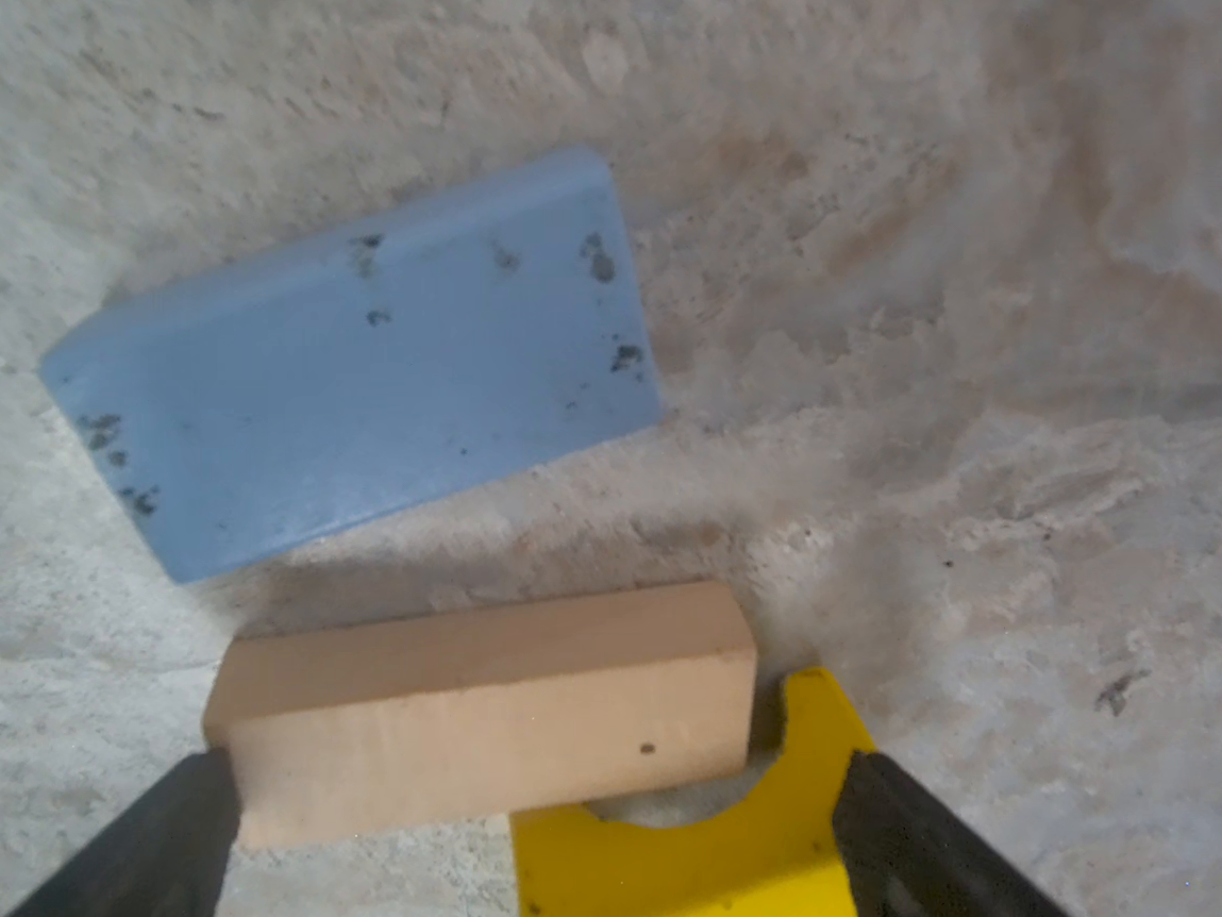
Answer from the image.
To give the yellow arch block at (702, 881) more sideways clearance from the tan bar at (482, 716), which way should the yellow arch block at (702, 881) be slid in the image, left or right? right
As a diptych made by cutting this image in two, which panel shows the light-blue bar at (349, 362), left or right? left
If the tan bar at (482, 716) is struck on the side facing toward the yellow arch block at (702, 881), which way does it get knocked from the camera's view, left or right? left
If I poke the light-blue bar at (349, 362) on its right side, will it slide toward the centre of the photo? no
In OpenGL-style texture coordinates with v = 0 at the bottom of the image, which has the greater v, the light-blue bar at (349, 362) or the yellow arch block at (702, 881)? the light-blue bar
